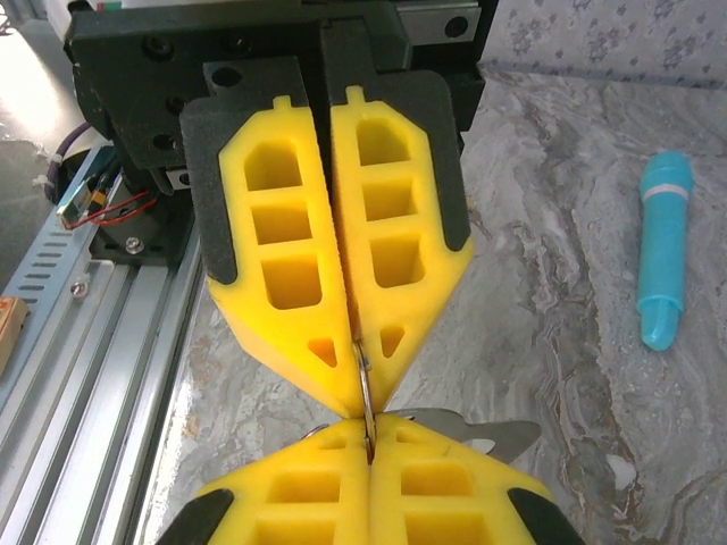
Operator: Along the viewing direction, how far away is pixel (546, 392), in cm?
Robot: Its depth is about 31.5 centimeters.
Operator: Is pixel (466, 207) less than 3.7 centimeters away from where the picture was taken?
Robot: No
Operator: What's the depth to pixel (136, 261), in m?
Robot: About 0.347 meters.
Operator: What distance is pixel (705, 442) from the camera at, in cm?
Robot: The camera is 30.3 centimeters from pixel (705, 442).
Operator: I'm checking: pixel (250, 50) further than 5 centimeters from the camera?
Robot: Yes
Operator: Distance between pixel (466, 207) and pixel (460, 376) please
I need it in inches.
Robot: Around 9.7 inches, point to point.
